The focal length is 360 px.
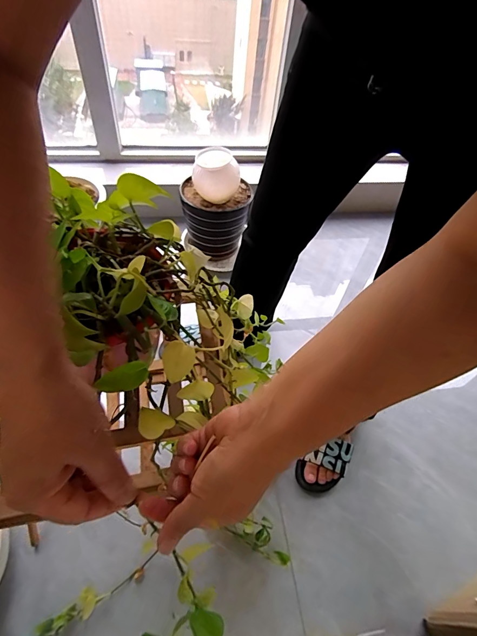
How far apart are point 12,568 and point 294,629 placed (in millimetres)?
544

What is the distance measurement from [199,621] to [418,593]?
1.918 feet

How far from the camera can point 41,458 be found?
0.201 m

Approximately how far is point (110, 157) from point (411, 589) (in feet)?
4.949

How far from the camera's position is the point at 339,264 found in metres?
1.393

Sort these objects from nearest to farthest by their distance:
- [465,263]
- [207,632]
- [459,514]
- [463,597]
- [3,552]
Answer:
[465,263], [207,632], [3,552], [463,597], [459,514]

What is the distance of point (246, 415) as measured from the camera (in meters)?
0.278

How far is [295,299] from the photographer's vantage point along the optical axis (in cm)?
121.6

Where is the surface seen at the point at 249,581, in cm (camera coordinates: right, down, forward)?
(2.0, 51.0, 70.4)

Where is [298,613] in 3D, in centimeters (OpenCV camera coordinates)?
(11.2, 55.5, 68.1)

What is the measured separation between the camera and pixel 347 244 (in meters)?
1.418

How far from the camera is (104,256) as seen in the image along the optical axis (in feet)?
1.243

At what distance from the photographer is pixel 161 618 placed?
2.182 feet

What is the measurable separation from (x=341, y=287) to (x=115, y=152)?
0.967 m

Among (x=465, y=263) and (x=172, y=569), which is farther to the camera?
(x=172, y=569)

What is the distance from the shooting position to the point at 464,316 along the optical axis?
0.232 metres

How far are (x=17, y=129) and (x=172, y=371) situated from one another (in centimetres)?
21.1

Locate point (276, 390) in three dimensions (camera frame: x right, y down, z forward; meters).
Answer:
(0.029, 0.056, 0.279)

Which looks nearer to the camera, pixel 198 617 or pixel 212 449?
pixel 212 449

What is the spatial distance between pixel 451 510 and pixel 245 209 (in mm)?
974

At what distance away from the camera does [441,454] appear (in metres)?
0.923

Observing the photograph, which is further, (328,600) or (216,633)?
(328,600)

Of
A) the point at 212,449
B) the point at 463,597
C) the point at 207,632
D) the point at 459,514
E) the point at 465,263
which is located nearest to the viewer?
the point at 465,263
